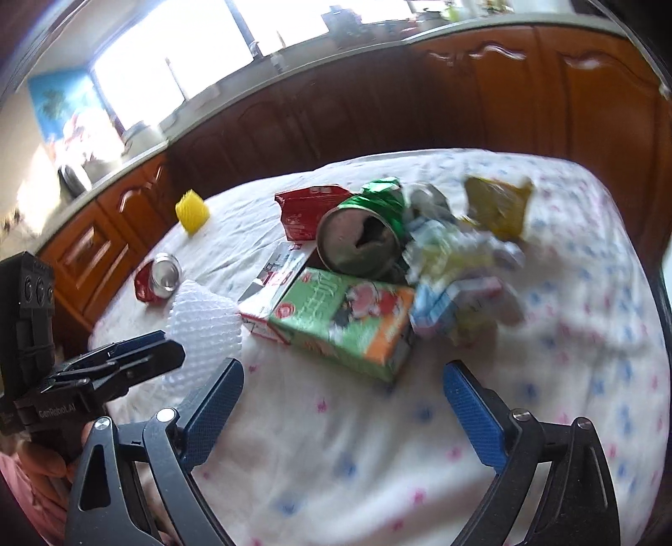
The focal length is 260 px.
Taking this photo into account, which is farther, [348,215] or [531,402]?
[348,215]

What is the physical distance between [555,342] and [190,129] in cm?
158.3

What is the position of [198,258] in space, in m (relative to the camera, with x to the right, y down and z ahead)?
(-0.223, -0.046, 0.357)

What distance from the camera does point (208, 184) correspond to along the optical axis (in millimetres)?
1254

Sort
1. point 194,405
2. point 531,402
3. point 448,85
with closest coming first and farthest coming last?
1. point 194,405
2. point 531,402
3. point 448,85

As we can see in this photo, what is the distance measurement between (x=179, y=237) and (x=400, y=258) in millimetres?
518

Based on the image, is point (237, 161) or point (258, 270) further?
point (237, 161)

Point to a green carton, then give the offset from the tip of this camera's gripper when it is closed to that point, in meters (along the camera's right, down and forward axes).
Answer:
(345, 319), offset (0.001, -0.019, 0.013)

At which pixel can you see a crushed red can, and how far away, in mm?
(158,279), 295 mm

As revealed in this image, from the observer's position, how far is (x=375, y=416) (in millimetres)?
127

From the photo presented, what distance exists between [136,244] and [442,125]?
4.946 feet

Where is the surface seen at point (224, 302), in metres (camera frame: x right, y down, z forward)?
(-0.085, 0.010, 0.175)

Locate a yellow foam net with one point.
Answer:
(192, 212)

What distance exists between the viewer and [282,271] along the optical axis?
19.8 centimetres

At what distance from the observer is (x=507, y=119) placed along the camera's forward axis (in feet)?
2.05

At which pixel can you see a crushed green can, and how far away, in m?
(361,239), 0.157 m

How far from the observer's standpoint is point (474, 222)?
0.17m

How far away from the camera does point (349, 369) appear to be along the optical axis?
0.15 m

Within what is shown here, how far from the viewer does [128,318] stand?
33.1 centimetres

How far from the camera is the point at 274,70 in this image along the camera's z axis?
3.941 feet

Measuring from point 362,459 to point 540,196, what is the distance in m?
0.27

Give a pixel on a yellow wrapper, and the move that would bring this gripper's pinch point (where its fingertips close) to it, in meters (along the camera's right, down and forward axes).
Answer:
(498,206), offset (0.113, -0.096, 0.027)
